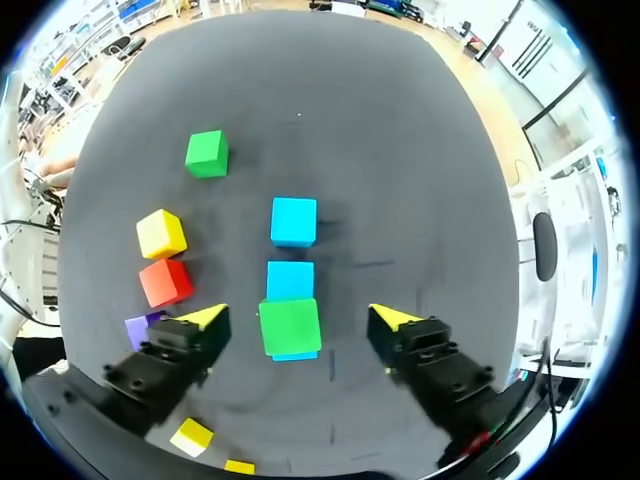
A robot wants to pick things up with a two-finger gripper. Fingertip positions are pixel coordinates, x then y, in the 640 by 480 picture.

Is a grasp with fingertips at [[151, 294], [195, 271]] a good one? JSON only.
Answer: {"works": true}

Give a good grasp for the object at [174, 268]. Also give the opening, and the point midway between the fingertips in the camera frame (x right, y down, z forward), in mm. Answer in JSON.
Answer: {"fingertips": [[139, 282], [212, 280]], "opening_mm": 79, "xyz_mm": [-112, 41, 147]}

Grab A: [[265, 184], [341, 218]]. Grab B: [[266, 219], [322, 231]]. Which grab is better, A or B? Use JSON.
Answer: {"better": "B", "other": "slips"}

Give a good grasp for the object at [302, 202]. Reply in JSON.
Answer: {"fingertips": [[259, 225], [326, 227]]}

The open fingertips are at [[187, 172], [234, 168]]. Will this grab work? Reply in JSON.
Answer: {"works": true}

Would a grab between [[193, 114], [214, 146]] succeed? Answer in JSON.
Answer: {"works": false, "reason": "finger_hits_object"}

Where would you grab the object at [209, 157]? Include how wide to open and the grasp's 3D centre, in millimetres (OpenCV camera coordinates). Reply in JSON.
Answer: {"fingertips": [[175, 168], [251, 159]], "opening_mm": 77, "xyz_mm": [-86, -63, 170]}

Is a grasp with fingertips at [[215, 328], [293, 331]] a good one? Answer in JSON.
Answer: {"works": false, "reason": "finger_hits_object"}

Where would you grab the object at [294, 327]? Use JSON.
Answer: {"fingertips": [[249, 317], [331, 313]]}

